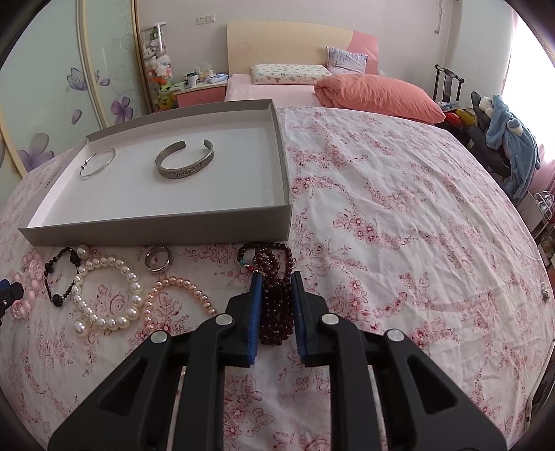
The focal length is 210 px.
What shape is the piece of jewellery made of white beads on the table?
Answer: A round, open loop
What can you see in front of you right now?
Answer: I see a patterned tabletop with bracelets, beaded jewellery and a grey and white box on it, in a bedroom with a bed in the background.
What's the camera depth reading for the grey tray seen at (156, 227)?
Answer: 12.2 centimeters
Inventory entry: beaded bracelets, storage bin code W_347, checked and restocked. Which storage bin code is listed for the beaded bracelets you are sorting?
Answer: Bin code W_347
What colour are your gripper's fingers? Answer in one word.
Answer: Black
